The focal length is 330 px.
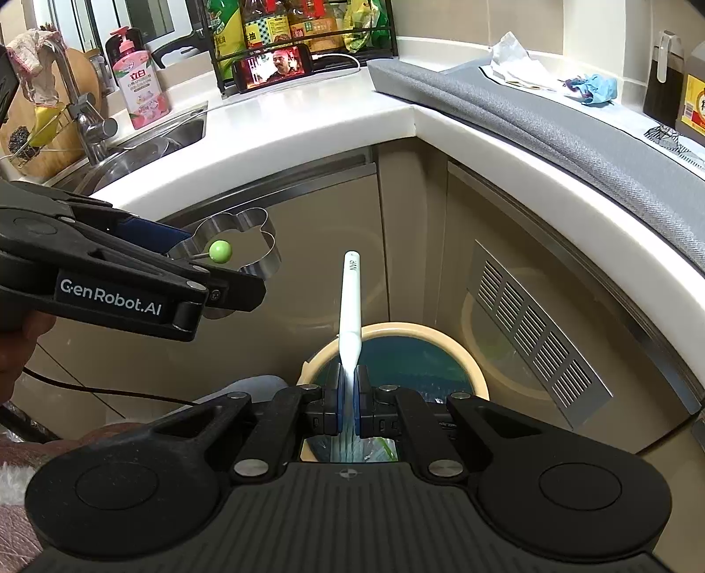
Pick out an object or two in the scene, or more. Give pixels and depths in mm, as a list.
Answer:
- white pen-like stick (353,300): 193 mm

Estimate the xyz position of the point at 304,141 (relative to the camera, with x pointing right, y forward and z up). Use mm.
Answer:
(-47, 311, 159)

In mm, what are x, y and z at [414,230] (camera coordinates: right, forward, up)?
(92, 466, 96)

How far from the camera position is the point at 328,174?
356 mm

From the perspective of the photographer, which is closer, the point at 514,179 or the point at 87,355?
the point at 514,179

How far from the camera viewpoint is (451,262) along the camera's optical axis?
439mm

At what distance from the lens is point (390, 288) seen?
1.753ft

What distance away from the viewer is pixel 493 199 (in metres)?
0.296

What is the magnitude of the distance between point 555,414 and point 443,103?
13.63 inches

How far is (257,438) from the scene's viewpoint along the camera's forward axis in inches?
2.64

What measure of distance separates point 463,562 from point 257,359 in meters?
0.523

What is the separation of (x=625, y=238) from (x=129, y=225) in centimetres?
30.5

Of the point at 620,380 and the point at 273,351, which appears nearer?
the point at 620,380

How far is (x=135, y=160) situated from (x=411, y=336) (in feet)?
1.880

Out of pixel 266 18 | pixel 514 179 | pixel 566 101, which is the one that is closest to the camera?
pixel 514 179

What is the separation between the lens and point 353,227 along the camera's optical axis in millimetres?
423

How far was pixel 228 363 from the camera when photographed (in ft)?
1.647

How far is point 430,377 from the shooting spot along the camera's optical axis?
22.17 inches
